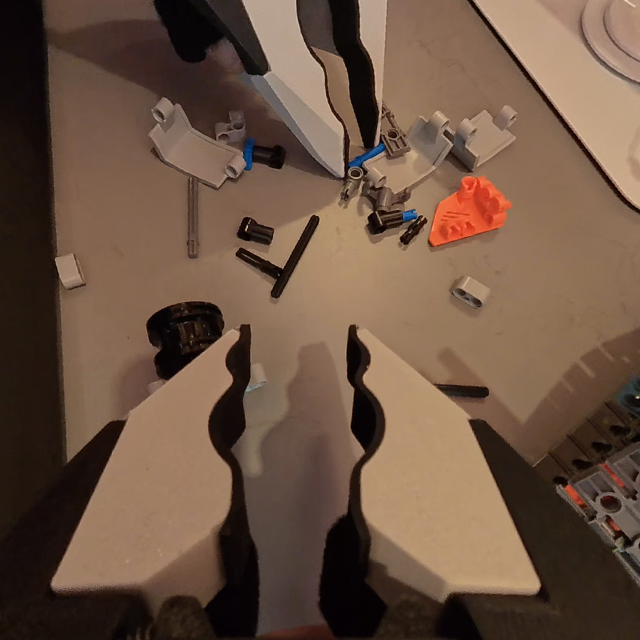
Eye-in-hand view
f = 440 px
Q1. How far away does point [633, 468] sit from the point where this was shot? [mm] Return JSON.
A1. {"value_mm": 136}

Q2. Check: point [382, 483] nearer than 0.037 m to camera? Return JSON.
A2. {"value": false}

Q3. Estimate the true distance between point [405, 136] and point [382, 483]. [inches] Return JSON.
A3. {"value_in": 8.3}

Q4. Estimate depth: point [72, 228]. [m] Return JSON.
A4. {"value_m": 0.206}

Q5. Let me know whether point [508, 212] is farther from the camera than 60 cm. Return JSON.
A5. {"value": false}

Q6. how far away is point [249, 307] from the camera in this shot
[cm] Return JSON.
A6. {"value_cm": 19.9}

